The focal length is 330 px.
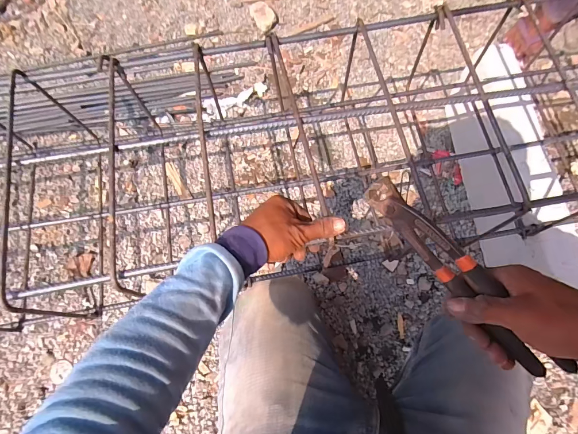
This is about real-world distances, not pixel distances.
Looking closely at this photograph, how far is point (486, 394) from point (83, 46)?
1.298m

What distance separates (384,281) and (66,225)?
0.777 meters

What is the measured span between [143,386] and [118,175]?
748 mm

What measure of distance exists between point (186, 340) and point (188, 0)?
1.149 m

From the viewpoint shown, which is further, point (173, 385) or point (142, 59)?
point (142, 59)

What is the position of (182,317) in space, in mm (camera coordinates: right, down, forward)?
(-88, 83, 272)

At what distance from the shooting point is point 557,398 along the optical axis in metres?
0.684

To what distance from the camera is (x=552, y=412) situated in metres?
0.675

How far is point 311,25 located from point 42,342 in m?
1.100

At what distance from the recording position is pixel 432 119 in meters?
0.908

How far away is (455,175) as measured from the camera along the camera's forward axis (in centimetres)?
85.1

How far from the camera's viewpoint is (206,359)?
723 millimetres

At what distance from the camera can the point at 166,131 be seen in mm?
914

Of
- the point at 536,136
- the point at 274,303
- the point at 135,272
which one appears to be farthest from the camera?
the point at 536,136

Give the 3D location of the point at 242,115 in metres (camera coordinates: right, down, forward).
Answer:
(-0.129, -0.282, 0.933)

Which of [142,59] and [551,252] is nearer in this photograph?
[551,252]

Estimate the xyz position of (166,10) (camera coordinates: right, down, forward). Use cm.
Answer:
(-38.1, -64.4, 106.8)

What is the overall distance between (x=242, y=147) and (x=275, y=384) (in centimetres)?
62.2

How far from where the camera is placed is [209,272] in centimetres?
30.4

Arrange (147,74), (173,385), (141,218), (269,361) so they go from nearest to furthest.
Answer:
(173,385), (269,361), (141,218), (147,74)

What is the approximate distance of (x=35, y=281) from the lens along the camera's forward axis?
771 mm

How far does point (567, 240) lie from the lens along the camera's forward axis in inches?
23.19

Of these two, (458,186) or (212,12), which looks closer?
(458,186)
